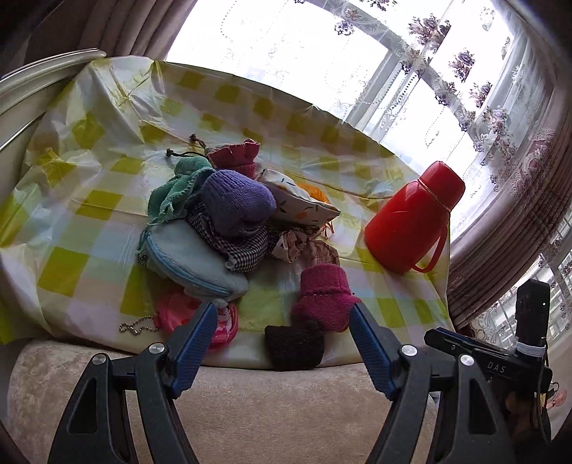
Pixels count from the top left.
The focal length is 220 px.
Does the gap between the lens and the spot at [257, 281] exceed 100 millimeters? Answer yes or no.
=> Yes.
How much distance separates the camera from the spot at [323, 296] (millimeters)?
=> Around 224 millimeters.
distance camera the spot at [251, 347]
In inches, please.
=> It's 7.6 inches away.
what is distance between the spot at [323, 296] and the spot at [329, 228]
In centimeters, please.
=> Just about 20.1 centimeters.
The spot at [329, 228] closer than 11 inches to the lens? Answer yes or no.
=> No.
